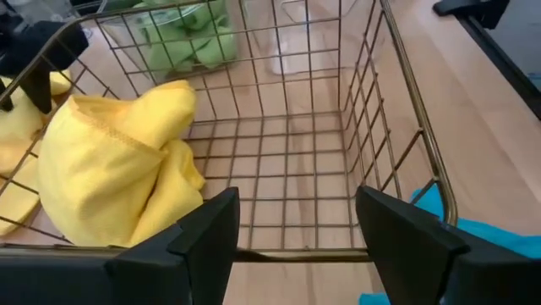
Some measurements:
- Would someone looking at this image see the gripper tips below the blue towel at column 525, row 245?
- No.
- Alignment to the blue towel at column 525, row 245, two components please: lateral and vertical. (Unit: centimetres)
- Adjust 16 centimetres right and 6 centimetres down.
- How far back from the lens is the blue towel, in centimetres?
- Roughly 18 centimetres.
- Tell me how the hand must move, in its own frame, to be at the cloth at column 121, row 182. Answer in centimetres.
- It's 12 centimetres left, 3 centimetres down and 9 centimetres forward in the gripper's frame.
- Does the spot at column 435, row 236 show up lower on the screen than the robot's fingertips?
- Yes.
